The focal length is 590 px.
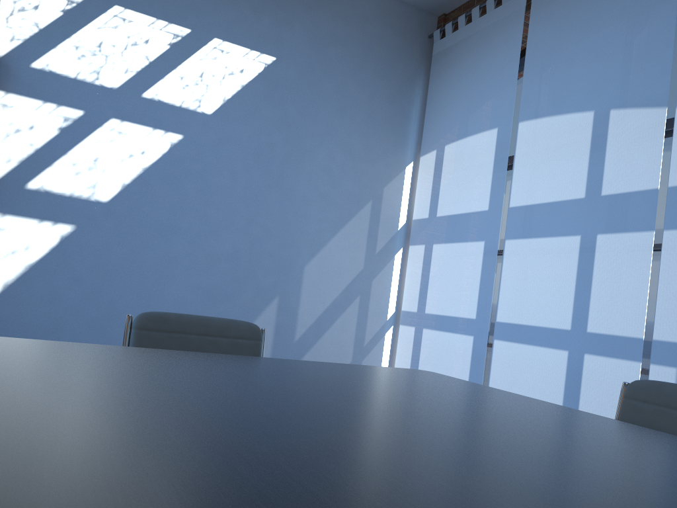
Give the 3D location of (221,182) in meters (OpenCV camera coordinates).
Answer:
(-0.97, -0.78, 4.83)

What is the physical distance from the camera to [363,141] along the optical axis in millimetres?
5449

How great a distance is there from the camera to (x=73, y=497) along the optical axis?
1.87 ft

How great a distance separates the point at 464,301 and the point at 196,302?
2173 millimetres

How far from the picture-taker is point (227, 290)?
487 cm

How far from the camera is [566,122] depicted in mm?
4056

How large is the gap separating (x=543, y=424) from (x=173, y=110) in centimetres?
407

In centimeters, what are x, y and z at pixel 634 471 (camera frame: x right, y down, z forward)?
(51, 33, 101)

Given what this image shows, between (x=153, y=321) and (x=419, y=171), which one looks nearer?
(x=153, y=321)

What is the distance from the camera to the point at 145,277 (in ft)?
15.0

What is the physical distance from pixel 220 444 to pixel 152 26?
4511 millimetres

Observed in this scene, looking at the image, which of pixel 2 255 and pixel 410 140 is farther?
pixel 410 140

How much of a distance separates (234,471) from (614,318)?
332 centimetres

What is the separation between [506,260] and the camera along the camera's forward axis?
173 inches

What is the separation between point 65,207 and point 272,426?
12.7 feet

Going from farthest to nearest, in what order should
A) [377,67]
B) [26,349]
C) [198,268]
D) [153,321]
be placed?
1. [377,67]
2. [198,268]
3. [153,321]
4. [26,349]

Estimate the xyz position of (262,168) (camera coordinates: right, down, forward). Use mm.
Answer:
(-646, -930, 4998)

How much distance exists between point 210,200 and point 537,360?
2.80m

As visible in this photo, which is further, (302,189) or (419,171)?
(419,171)

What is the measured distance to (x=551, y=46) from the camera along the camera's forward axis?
4.29 m

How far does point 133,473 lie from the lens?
661 mm

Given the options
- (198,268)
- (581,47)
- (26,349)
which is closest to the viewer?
(26,349)

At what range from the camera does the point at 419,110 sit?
18.8ft
